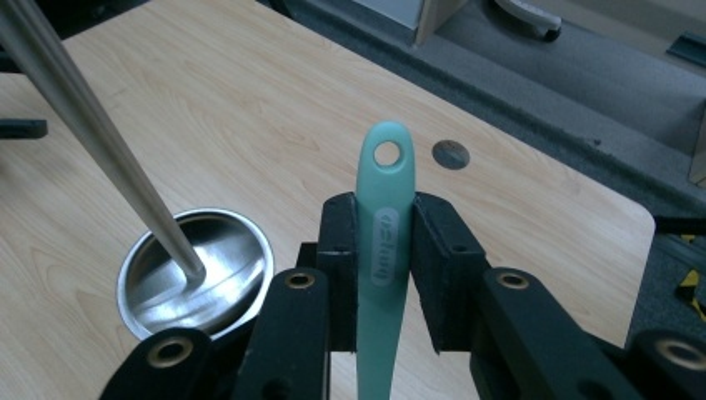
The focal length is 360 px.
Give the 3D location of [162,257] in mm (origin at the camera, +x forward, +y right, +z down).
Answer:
(357, -188, 56)

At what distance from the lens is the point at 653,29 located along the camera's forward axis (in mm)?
1055

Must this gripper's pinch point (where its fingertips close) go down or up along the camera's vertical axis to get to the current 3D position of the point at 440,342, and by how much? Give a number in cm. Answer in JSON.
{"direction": "down", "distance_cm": 2.4}

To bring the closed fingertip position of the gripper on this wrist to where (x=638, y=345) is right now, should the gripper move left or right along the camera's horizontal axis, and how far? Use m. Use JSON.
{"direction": "right", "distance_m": 0.036}

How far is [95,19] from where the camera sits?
4.900ft

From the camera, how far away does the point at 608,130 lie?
1372 mm

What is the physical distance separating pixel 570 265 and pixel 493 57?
4.611 ft

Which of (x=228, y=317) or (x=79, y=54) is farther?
(x=79, y=54)

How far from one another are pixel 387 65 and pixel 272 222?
49.14 inches

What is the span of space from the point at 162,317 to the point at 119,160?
0.617ft

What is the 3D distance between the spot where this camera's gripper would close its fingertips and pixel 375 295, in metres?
0.023

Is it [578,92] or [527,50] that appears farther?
[527,50]

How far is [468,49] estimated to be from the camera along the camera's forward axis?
157.1cm

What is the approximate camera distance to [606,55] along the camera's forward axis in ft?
5.354

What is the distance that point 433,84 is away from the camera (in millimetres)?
1438

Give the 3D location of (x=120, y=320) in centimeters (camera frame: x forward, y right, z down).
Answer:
(32.4, -20.8, 10.8)

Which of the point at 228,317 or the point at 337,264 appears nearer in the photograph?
the point at 337,264

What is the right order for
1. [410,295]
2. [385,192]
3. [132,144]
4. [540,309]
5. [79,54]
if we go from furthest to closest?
1. [79,54]
2. [132,144]
3. [410,295]
4. [385,192]
5. [540,309]

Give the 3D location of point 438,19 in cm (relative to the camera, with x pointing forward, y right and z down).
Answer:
(158.8, 38.6, -80.2)

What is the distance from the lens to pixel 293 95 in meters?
0.498

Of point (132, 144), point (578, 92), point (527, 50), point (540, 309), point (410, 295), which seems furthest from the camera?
point (527, 50)

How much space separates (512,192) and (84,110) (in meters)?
0.421

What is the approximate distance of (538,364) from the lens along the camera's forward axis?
0.050 meters

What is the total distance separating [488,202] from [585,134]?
3.925 feet

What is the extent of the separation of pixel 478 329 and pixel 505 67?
1.688 metres

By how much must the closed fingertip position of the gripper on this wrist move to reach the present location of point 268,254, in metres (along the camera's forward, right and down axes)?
(0.256, -0.093, 0.046)

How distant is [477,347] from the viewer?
2.95 inches
